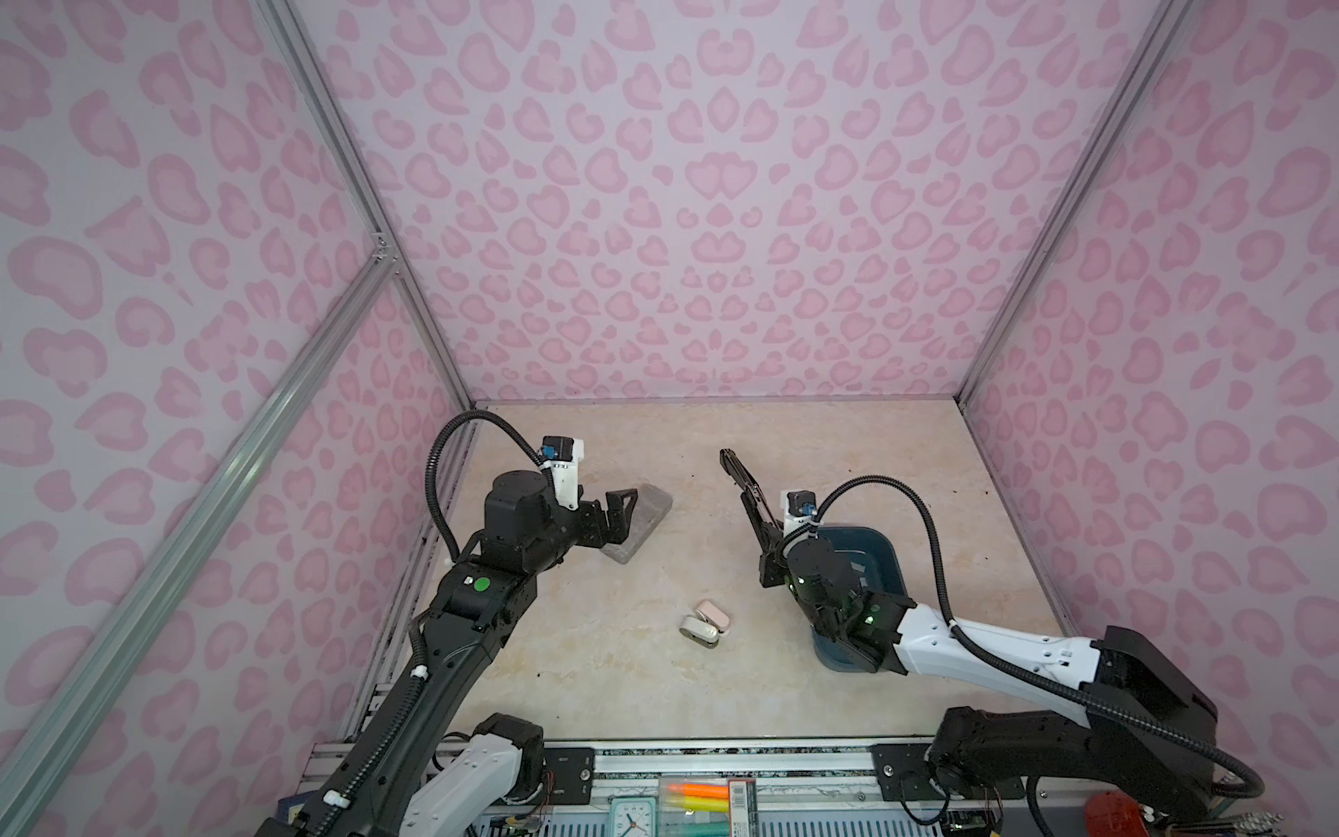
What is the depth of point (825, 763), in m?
0.764
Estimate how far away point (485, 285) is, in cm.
103.7
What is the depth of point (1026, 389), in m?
1.066
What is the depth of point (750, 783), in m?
0.728
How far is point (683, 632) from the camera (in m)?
0.872
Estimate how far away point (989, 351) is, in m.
1.143
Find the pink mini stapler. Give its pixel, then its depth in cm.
(710, 612), 87.7 cm
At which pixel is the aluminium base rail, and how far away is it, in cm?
(867, 787), 74.0 cm
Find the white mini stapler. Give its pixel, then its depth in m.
(695, 629), 0.860 m
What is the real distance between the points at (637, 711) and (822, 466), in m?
0.600
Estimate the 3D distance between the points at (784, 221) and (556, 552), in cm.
71.1
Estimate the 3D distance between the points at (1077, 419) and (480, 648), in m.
1.026
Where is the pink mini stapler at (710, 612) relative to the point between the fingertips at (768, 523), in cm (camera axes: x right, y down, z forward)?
-8.8, 15.8, 5.5
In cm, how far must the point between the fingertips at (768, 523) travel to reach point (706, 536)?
20.9
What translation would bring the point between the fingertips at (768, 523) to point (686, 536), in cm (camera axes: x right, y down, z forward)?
-12.9, 5.2, 18.7
